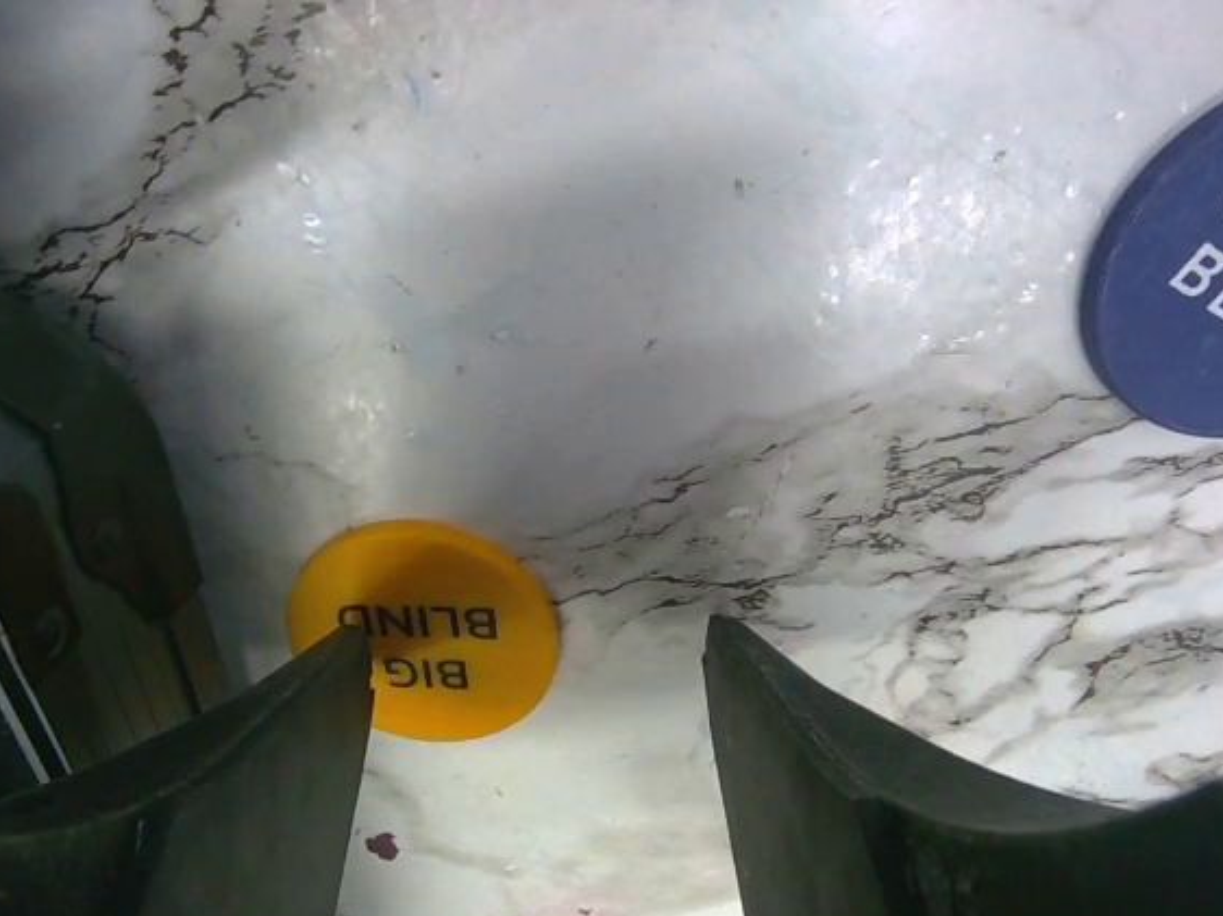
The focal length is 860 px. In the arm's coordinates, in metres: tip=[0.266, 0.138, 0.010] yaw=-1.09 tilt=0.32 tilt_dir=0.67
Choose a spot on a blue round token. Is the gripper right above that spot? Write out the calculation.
Blue round token: at (1176, 266)
Where the gripper would land: (544, 632)
Gap right in the image ≈ 0.085 m
Gap up in the image ≈ 0.064 m
Image right, in the arm's axes = (cos(yaw), sin(yaw)) = (cos(-1.09), sin(-1.09)) = (0.462, -0.887)
Image up, in the arm's axes = (-sin(yaw), cos(yaw)) = (0.887, 0.462)
Move = gap right · image right + gap up · image up = 0.085 · (0.462, -0.887) + 0.064 · (0.887, 0.462) = (0.096, -0.046) m
Goal = tip + move = (0.266, 0.138) + (0.096, -0.046) = (0.362, 0.092) m
Length of the move = √(0.096² + (-0.046)²) = 0.106 m
Lined up (within 0.02 m)? 0.106 ≥ 0.02, so no
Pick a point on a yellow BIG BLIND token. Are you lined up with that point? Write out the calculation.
Yellow BIG BLIND token: at (455, 619)
Where the gripper would land: (544, 632)
Gap right in the image ≈ -0.016 m
Gap up in the image ≈ 0.003 m
Image right, in the arm's axes = (cos(yaw), sin(yaw)) = (cos(-1.09), sin(-1.09)) = (0.462, -0.887)
Image up, in the arm's axes = (-sin(yaw), cos(yaw)) = (0.887, 0.462)
Move = gap right · image right + gap up · image up = -0.016 · (0.462, -0.887) + 0.003 · (0.887, 0.462) = (-0.005, 0.016) m
Goal = tip + move = (0.266, 0.138) + (-0.005, 0.016) = (0.261, 0.154) m
Length of the move = √((-0.005)² + 0.016²) = 0.017 m
Lined up (within 0.02 m)? 0.017 < 0.02, so yes
